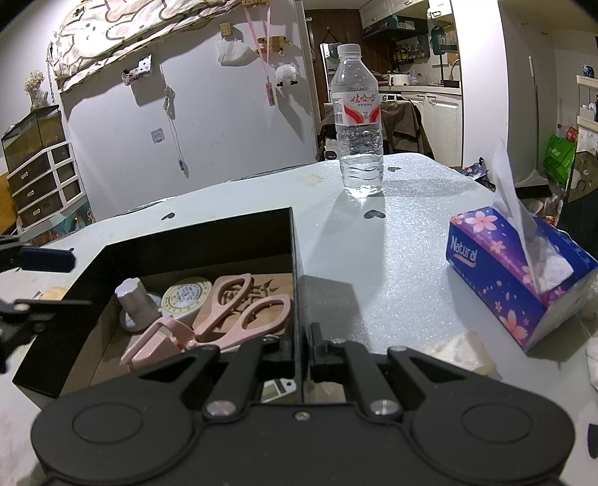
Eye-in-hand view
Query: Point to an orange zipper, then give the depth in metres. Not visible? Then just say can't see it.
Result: can't see it
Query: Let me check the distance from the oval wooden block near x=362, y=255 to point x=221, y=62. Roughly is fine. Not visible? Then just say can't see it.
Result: can't see it
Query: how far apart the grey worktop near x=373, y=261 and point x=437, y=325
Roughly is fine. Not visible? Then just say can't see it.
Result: 0.09 m
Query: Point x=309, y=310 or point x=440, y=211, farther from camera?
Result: Point x=440, y=211
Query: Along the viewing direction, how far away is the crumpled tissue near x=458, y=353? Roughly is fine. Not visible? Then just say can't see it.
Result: 0.14 m
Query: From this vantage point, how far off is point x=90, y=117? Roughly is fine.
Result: 0.83 m
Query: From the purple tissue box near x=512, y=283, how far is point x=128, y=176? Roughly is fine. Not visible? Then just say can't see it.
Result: 1.33 m
